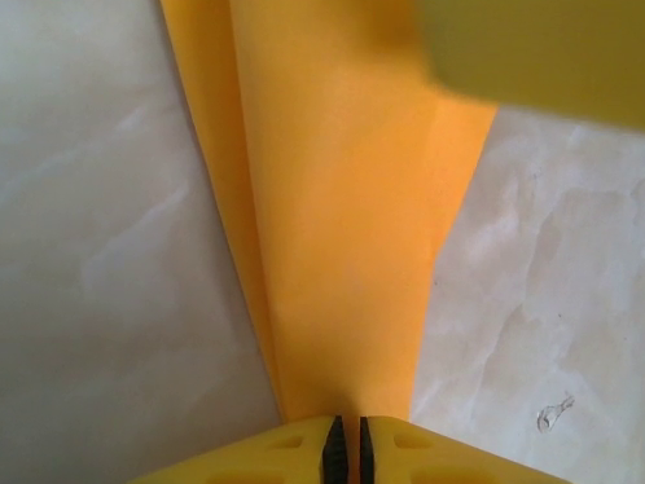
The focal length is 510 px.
distance from camera to the spot at (185, 124)? (in inches) A rough figure will do. Don't use digits. three inches
ok so the spot at (132, 329) and the spot at (596, 198), which one is further away from the camera in this shot the spot at (596, 198)
how far between the spot at (176, 20) and the spot at (320, 101)
(in inches) A rough figure will do. Don't use digits. one inch
Which one is closer up, the spot at (418, 219) or the spot at (176, 20)? the spot at (176, 20)
Could you tell me how far apart the spot at (27, 174) and the spot at (185, 124) really are? (in inches) A rough figure will do. Don't use digits. one inch
